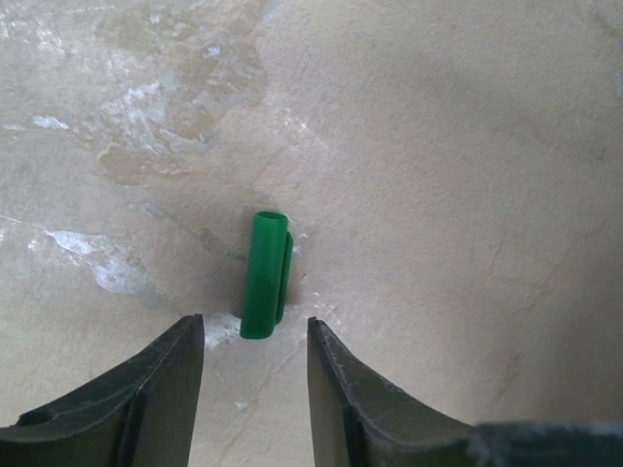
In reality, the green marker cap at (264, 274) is 1.5cm wide.
